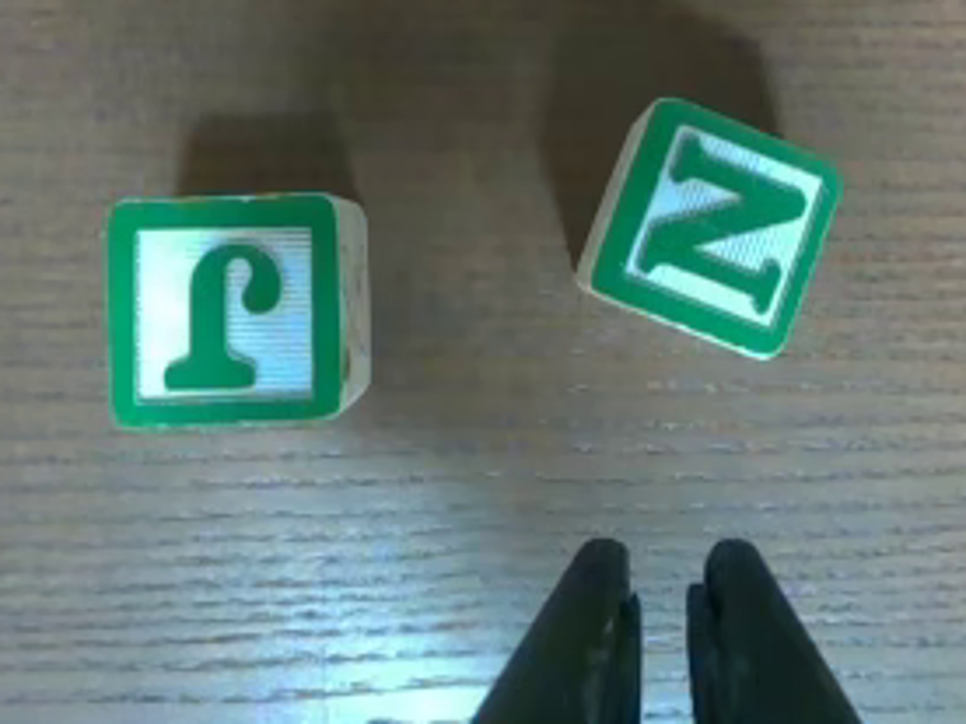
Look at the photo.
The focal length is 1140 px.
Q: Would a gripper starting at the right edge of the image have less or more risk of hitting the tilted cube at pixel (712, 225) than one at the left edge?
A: more
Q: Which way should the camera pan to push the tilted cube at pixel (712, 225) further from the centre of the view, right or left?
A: left
